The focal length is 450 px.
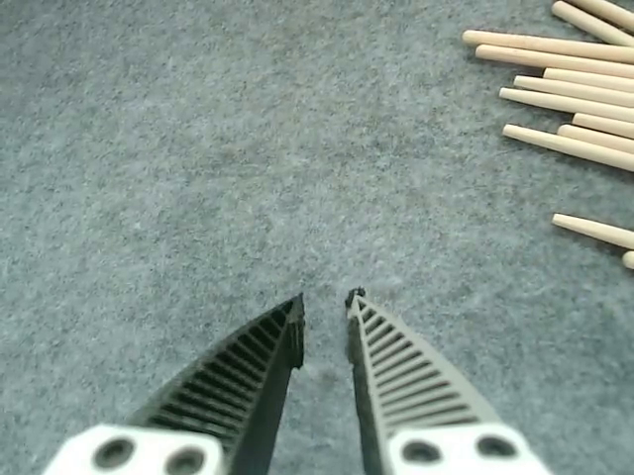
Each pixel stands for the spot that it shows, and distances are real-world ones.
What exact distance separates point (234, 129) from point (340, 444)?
0.510 feet

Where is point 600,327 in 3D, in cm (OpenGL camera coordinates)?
(9.0, -2.9, -14.3)

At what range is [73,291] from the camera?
0.222 m

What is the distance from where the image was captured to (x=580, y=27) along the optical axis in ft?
0.610

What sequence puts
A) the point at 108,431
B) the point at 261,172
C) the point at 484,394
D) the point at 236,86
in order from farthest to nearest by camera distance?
1. the point at 236,86
2. the point at 261,172
3. the point at 484,394
4. the point at 108,431

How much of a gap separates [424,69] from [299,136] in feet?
0.211

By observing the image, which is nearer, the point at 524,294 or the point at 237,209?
the point at 524,294

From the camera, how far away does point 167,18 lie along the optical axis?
28.8cm

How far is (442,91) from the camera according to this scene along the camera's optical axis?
197 millimetres

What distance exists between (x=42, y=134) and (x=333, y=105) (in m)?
0.193

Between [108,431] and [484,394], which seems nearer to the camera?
[108,431]

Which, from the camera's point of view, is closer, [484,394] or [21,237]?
[484,394]

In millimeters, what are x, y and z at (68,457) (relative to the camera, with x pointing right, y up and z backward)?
(-39, -35, -70)

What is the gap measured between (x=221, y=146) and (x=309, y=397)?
131 mm

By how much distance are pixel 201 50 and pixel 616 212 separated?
226 millimetres

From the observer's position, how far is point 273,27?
25.1 centimetres

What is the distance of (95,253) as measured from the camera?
0.227 metres

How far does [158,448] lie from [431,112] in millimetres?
169

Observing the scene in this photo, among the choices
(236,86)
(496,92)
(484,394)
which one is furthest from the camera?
(236,86)

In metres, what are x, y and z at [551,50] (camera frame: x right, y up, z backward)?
(0.096, 0.076, -0.183)

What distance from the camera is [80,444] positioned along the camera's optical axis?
2.83 inches

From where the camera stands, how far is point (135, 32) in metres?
0.294

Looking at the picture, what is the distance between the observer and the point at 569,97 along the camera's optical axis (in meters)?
0.172
